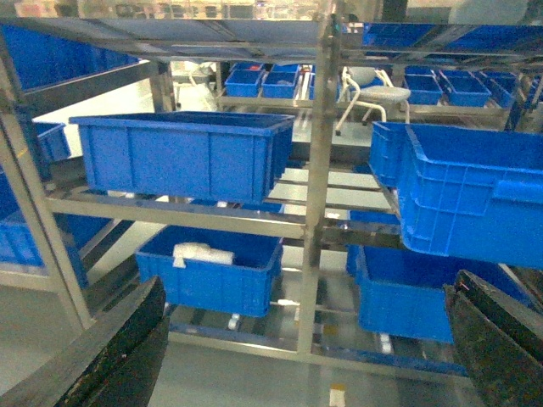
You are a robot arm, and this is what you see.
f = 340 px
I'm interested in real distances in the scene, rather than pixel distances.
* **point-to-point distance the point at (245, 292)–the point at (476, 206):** 67 cm
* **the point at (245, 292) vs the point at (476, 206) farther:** The point at (245, 292)
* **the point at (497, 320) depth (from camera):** 8 cm
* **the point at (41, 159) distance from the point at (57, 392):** 91 cm
